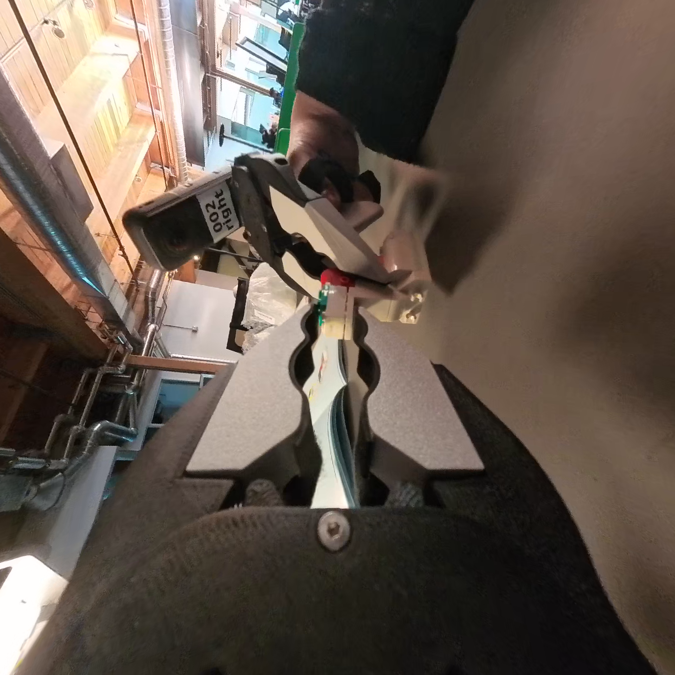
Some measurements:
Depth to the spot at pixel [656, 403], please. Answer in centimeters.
Close to 7.8 centimeters.
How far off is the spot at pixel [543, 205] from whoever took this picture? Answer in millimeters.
The spot at pixel [543, 205] sits about 117 millimeters away.
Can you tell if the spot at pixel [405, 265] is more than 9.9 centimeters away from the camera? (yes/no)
Yes.
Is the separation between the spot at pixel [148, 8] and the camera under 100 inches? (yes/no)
No.
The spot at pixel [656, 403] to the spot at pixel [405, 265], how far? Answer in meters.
They're about 0.108 meters apart.
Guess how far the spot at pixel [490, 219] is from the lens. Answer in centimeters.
I'd say 14.3 centimeters.
